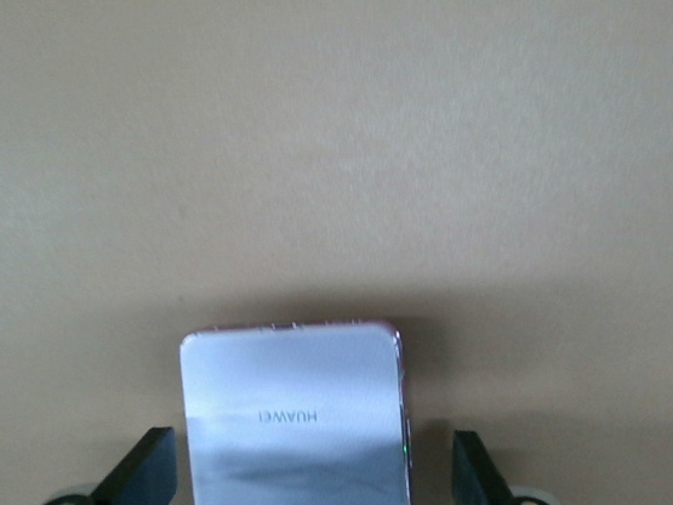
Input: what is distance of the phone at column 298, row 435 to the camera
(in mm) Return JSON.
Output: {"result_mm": 150}
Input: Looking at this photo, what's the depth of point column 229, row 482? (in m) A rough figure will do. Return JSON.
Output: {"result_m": 0.15}
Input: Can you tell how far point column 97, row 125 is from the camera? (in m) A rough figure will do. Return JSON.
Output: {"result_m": 0.17}
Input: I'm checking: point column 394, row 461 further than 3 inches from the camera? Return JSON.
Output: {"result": true}
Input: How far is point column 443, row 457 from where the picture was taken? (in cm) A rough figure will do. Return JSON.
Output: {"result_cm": 16}
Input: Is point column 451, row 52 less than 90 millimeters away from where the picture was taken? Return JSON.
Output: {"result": false}
